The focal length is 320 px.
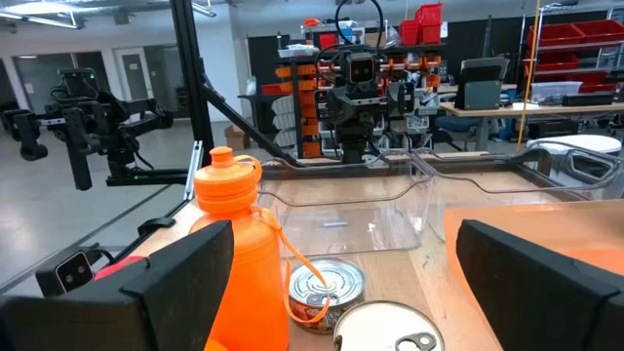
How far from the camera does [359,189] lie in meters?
0.68

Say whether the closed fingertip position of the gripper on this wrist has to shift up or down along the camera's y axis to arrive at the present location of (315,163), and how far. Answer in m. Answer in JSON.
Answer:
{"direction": "up", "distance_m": 0.055}

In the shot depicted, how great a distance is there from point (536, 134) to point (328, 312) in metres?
3.83

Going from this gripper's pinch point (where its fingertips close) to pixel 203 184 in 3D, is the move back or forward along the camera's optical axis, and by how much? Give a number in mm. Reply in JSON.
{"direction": "forward", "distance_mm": 117}

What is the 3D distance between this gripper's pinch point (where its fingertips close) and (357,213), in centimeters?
46.7

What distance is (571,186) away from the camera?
535 millimetres

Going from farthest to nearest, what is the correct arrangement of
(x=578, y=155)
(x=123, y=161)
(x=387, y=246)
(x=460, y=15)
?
(x=460, y=15)
(x=123, y=161)
(x=578, y=155)
(x=387, y=246)

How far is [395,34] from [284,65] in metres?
0.94

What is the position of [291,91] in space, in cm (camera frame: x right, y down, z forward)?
(-19.0, -73.1, 268.1)

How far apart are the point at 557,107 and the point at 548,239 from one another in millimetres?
2104

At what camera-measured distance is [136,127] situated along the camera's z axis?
0.80 metres

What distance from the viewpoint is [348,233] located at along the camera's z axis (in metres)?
0.50

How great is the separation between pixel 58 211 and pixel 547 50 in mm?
5558

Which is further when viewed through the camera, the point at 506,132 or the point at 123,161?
the point at 506,132

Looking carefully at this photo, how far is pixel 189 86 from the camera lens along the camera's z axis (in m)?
0.71

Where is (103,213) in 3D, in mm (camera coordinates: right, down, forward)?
(-1705, 290, 2550)

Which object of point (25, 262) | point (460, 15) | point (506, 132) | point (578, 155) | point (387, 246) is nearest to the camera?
point (387, 246)

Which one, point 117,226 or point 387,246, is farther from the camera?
point 117,226

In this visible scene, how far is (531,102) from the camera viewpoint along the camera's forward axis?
2.16m

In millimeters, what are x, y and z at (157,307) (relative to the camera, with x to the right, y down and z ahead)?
(-32, 26, 64)

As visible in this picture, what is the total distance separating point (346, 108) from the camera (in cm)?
53.1

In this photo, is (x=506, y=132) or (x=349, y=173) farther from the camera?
(x=506, y=132)

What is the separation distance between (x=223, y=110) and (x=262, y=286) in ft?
1.87

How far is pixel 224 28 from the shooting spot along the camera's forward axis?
4975 millimetres

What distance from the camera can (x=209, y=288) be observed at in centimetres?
8.6

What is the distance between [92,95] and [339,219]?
64.3 cm

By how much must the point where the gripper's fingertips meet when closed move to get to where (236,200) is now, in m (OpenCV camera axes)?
(-0.067, -0.002, 0.122)
